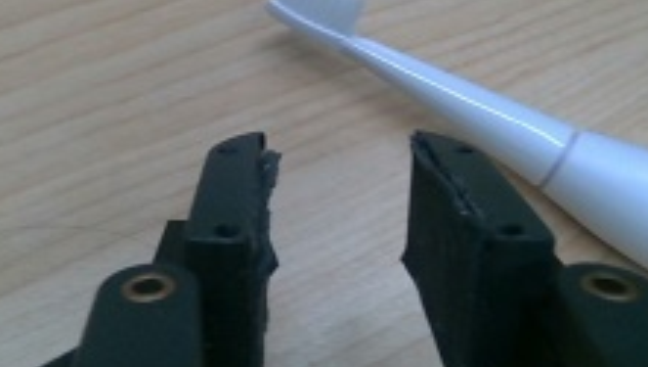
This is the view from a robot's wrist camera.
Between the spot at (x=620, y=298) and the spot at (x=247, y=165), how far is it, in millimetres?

49 millimetres

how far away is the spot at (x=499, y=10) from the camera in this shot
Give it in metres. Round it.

0.19 metres

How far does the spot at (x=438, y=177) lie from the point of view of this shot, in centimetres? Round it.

9 centimetres

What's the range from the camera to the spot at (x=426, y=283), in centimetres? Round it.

10 centimetres

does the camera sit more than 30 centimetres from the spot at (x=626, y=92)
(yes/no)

no

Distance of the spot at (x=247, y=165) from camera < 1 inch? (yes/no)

no

